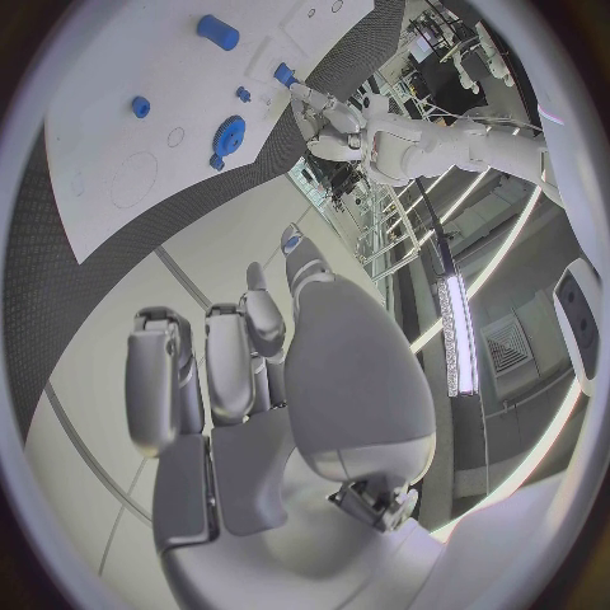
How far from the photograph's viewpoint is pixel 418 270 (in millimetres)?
2782

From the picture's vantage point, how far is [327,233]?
132.4cm

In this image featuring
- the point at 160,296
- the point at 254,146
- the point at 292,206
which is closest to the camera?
the point at 254,146

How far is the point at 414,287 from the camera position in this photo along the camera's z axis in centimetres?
276.3

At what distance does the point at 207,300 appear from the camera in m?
0.839

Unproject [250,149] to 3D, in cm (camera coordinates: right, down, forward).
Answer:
(-11.0, -28.6, 32.3)

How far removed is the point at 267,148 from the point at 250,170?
0.073 meters

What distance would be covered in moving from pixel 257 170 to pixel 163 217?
1.051 ft

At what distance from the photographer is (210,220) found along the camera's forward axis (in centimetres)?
88.3

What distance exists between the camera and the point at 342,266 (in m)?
1.366

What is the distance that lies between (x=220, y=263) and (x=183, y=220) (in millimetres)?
631

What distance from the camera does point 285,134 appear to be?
38.9 centimetres

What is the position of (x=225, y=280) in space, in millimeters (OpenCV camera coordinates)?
(-420, -114, 930)

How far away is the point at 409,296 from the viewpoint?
272.4cm

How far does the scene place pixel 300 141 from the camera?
521 millimetres

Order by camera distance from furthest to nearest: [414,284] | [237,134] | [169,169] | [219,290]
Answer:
[414,284] > [219,290] > [237,134] > [169,169]

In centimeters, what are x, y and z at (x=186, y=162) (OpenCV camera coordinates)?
(-16.7, -17.0, 18.9)

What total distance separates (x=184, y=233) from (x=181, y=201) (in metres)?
0.672

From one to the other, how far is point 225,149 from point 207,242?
0.760 meters

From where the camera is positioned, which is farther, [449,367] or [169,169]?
[449,367]

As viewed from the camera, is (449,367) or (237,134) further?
(449,367)

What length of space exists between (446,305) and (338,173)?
179.3cm

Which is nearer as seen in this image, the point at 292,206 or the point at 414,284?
the point at 292,206
